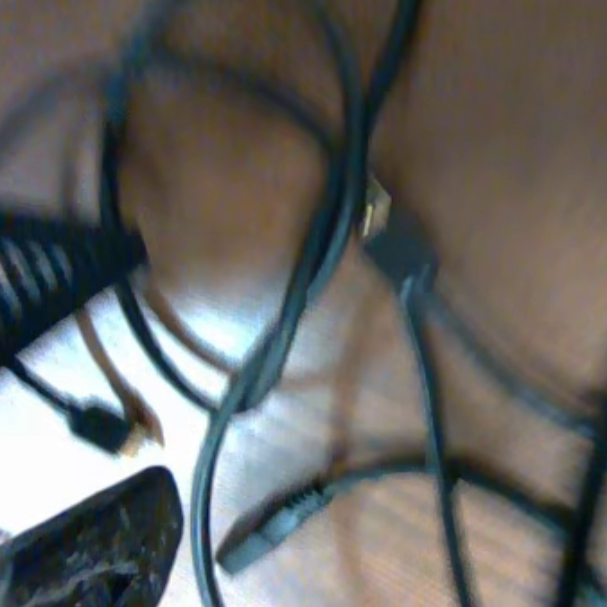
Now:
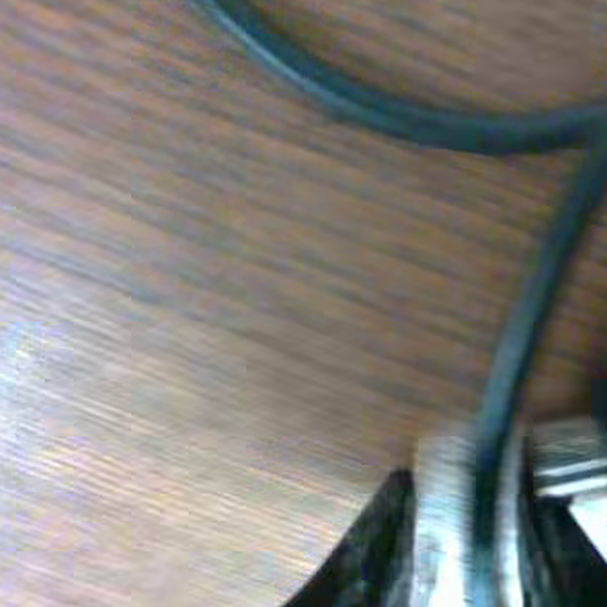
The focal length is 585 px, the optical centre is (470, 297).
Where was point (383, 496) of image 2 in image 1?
on the gripper
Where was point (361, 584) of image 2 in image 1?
on the gripper
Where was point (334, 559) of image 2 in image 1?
on the gripper
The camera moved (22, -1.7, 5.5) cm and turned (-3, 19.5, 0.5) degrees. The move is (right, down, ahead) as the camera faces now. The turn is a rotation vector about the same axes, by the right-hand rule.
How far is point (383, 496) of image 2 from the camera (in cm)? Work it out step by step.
Same point in image 1: it moves with the camera, so can't triangulate
Depth by eye ≈ 8.3 cm
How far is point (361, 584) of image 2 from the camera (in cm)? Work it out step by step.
Same point in image 1: it moves with the camera, so can't triangulate
Depth by eye ≈ 6.1 cm
